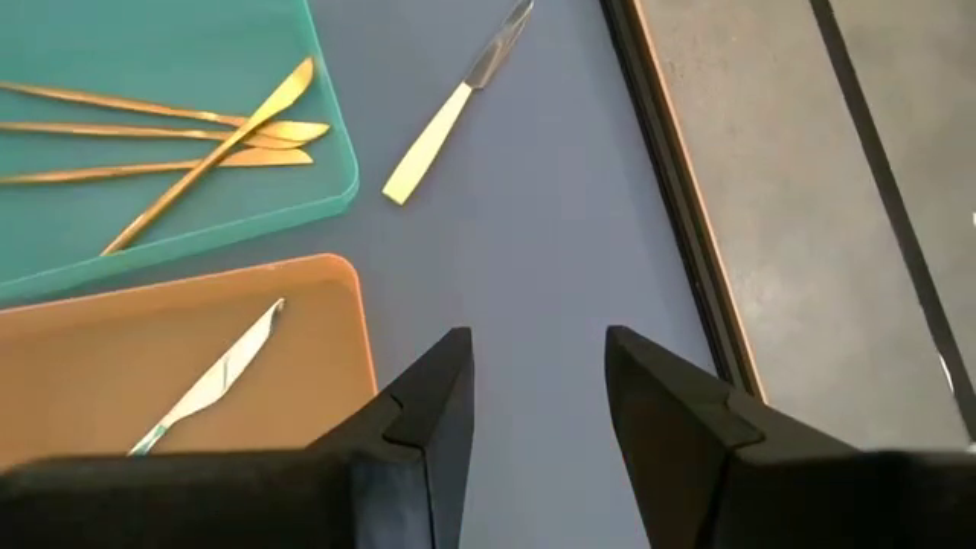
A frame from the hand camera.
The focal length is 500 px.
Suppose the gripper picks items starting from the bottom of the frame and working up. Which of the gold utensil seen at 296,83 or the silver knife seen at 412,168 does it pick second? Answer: The gold utensil.
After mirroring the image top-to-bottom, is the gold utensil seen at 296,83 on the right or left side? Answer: Left.
